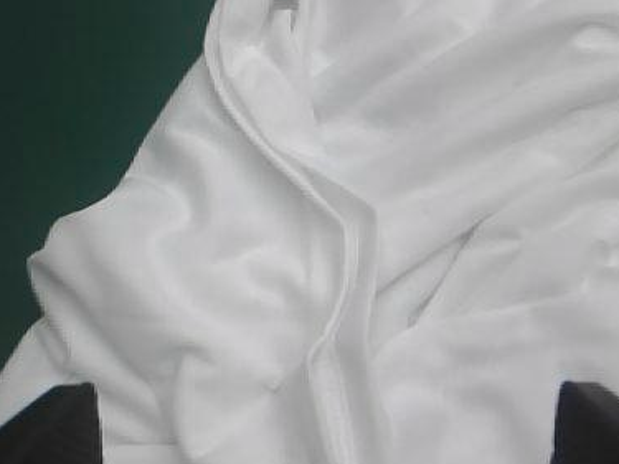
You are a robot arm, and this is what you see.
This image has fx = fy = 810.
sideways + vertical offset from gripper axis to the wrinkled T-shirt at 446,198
right: 5.2 centimetres and down: 3.3 centimetres

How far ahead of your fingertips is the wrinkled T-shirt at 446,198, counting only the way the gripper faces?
21.0 centimetres

